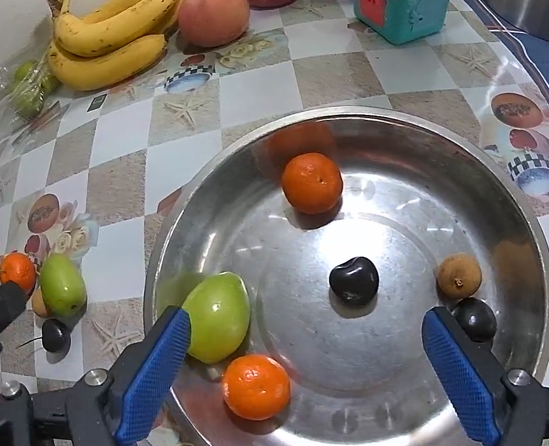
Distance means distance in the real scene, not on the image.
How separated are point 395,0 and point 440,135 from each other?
13.0cm

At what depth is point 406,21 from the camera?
22.3 centimetres

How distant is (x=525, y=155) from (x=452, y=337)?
0.190m

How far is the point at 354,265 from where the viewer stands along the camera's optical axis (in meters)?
0.170

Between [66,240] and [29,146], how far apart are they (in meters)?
0.170

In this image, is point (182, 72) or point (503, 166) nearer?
point (503, 166)

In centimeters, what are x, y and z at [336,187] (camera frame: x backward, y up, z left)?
(-18.8, 2.1, -3.6)

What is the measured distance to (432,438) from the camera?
138 mm

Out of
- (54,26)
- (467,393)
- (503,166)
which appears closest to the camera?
(467,393)

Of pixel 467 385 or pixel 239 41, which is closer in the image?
pixel 467 385

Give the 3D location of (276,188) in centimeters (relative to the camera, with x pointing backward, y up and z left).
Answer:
(-21.5, 2.3, -0.1)

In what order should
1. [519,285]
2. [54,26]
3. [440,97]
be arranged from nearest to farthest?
[519,285] < [440,97] < [54,26]

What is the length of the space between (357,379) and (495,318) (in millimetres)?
85

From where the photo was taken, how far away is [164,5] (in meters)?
0.262

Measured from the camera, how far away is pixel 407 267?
183 millimetres

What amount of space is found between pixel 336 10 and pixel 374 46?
7.6cm

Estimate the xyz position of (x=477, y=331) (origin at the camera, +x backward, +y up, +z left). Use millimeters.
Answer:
(-143, -58, -107)

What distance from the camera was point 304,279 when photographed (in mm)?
194

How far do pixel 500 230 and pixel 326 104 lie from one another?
0.504 ft

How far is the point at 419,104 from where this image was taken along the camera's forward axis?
0.727 feet

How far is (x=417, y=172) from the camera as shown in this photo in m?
0.195

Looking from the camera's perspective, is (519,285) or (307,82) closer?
(519,285)

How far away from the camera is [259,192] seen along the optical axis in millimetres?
213
